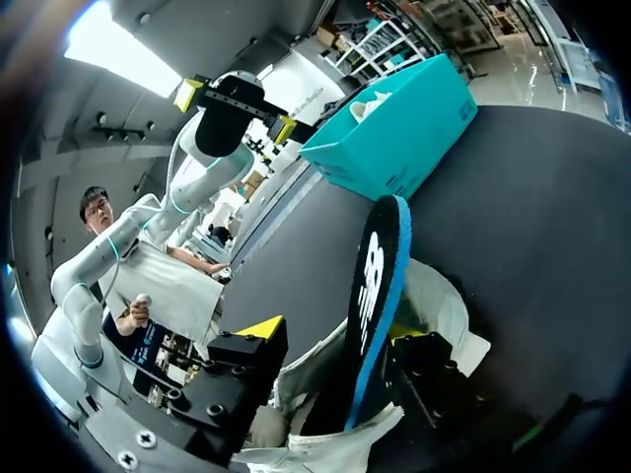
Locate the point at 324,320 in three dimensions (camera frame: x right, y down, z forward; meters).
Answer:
(-0.009, 0.115, 0.290)

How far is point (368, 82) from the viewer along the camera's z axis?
3387mm

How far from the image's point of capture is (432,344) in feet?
0.24

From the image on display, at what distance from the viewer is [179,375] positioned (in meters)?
2.53

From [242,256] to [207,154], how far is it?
1.03 meters

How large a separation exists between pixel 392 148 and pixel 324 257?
23.1 cm

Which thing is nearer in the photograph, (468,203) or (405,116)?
(468,203)

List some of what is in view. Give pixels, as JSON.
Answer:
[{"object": "insole", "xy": [374, 297]}]

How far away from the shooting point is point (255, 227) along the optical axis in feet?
3.87

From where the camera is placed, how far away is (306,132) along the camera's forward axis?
1163mm

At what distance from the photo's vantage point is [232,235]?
3.80 metres

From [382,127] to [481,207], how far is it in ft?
0.54

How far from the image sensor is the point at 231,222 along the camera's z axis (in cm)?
408.0

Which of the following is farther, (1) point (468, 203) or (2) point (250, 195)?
(2) point (250, 195)

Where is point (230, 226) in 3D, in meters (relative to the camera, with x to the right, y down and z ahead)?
(-2.123, -0.345, 3.992)

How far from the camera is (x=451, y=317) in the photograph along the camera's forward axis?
4.32 inches

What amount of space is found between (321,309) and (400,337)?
0.24 meters

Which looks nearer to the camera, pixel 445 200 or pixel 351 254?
pixel 445 200
